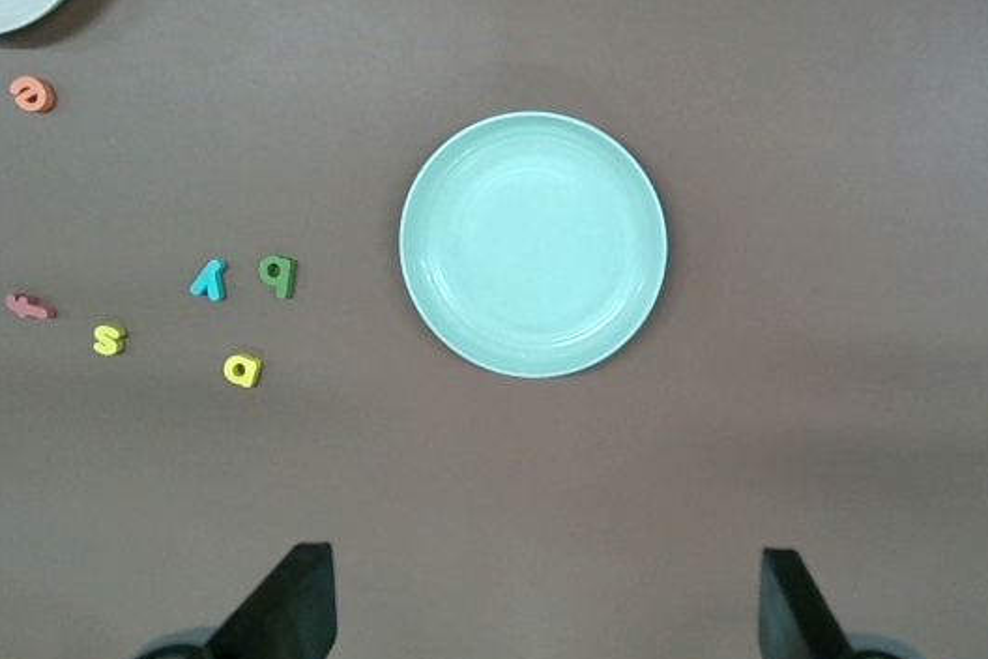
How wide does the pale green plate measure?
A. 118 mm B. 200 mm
B
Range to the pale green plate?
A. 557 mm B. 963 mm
A
